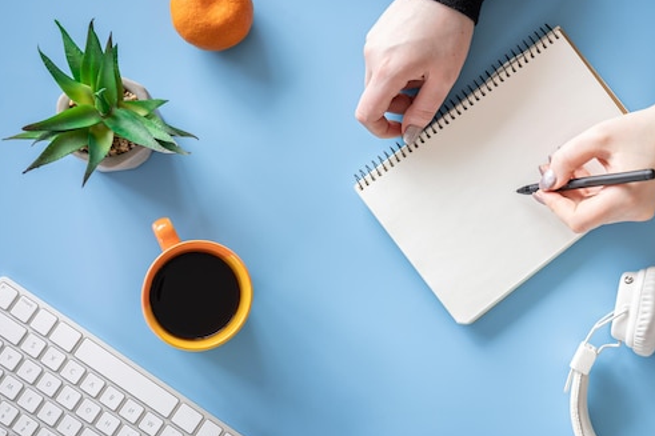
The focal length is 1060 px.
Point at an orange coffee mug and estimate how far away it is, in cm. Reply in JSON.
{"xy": [195, 291], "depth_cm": 86.4}
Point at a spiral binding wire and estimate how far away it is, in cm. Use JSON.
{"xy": [462, 102], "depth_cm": 89.9}
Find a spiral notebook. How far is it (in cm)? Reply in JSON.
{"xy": [486, 175], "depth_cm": 89.9}
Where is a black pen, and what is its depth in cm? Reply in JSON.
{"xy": [598, 180], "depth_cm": 82.0}
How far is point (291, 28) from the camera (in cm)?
91.8
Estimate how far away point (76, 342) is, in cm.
89.0
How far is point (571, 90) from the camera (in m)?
0.896
